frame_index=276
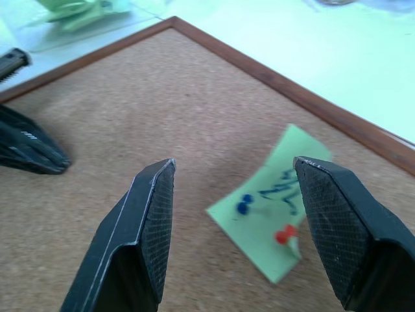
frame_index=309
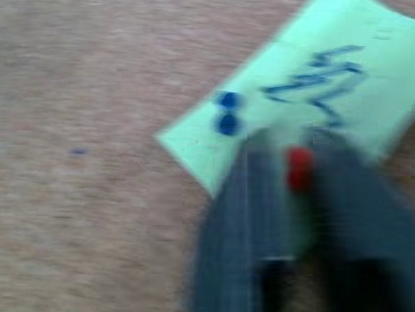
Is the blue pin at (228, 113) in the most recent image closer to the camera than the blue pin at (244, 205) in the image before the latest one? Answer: yes
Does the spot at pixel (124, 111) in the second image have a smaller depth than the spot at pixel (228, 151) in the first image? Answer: yes
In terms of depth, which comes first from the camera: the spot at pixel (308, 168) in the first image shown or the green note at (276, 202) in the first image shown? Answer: the spot at pixel (308, 168) in the first image shown
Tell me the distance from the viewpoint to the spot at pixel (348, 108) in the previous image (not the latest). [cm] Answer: about 19.1 cm
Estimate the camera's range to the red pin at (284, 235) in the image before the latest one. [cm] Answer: about 13.5 cm
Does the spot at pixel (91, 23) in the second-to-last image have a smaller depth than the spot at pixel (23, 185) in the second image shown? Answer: no
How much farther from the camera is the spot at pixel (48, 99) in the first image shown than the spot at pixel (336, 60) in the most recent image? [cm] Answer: 12.3 cm
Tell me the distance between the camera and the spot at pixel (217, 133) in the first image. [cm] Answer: about 18.8 cm
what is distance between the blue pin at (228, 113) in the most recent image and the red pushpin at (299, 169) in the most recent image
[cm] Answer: about 3.4 cm
